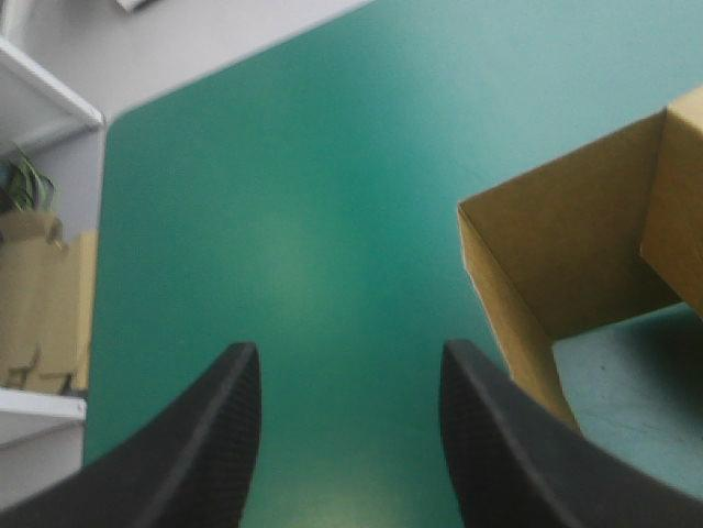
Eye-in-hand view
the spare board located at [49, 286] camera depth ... 37.5 in
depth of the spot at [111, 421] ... 19.0 in
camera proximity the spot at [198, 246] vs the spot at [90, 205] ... The spot at [198, 246]
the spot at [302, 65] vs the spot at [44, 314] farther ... The spot at [44, 314]
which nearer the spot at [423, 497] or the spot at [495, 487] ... The spot at [495, 487]
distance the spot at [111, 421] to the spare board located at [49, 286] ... 22.4 in
